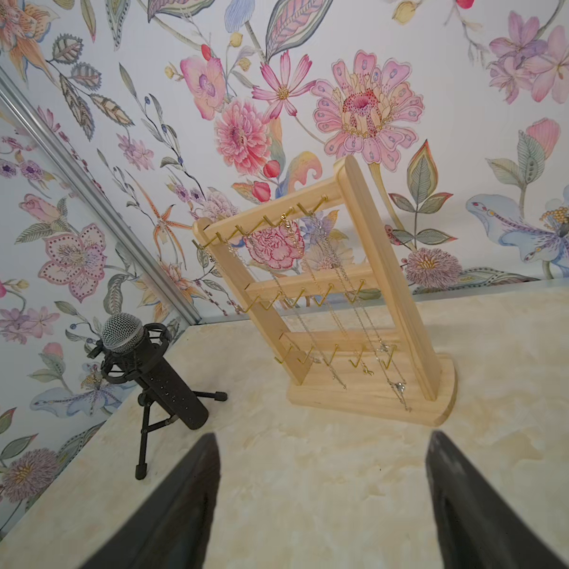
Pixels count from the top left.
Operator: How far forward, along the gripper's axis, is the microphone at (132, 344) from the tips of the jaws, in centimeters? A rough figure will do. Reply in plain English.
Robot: The approach-axis offset between the TCP and the microphone at (132, 344) is 29 centimeters.
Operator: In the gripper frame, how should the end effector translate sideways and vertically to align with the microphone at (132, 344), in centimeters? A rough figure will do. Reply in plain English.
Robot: To line the gripper up with the microphone at (132, 344) in its own frame, it should move 27 centimeters left and 19 centimeters down.
